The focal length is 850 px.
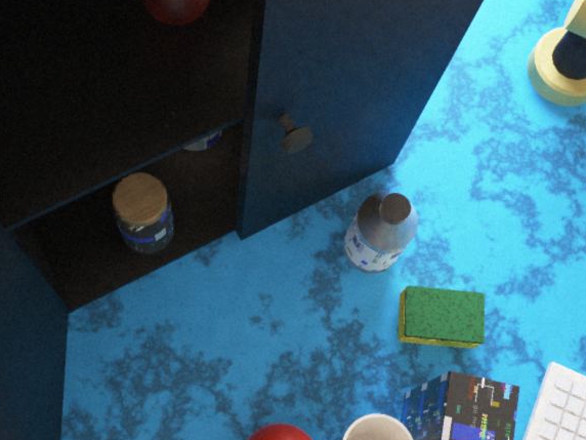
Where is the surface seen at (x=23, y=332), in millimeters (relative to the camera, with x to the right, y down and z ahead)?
(-232, 97, 718)

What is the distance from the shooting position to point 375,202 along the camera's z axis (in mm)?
888

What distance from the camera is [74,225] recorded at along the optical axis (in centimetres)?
96.8

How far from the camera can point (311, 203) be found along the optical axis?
1.00 metres

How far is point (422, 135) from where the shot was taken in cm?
104.9

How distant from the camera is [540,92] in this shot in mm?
1072

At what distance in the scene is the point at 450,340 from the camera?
93.6 centimetres

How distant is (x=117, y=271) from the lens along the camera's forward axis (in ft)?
3.14

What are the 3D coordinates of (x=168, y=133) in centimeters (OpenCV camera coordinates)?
(-10.0, -6.9, 67.4)

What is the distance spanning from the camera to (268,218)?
0.96 metres

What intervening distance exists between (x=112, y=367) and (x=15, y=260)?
27.6 centimetres

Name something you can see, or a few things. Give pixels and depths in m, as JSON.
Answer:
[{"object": "bottle", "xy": [380, 232], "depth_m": 0.879}, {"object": "jar", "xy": [143, 212], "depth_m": 0.859}, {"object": "box", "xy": [461, 418], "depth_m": 0.758}]

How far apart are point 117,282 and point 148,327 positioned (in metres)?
0.06
